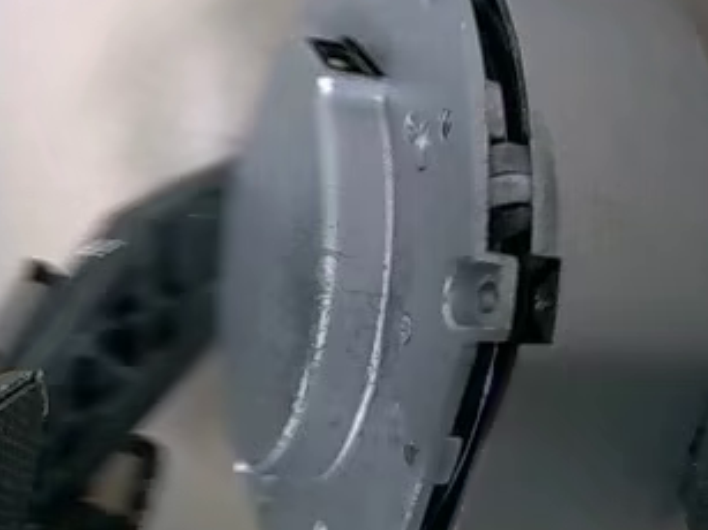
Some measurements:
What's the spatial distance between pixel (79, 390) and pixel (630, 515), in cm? About 9.0 centimetres apart.
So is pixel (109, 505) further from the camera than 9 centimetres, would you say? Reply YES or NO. YES
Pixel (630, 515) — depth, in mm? 96 millimetres.
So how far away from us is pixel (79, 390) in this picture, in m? 0.148 metres.
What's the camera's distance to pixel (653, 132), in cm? It's roughly 9.0 centimetres from the lens.
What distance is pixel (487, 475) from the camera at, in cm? About 8.8 centimetres.
